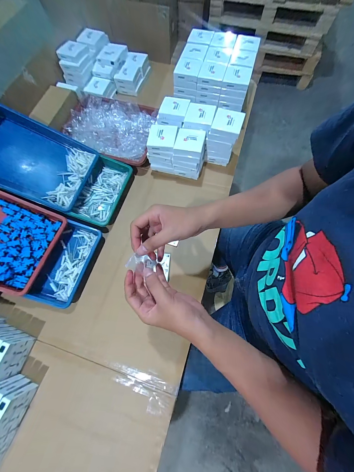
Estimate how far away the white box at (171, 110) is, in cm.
60.4
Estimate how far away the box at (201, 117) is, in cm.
58.1
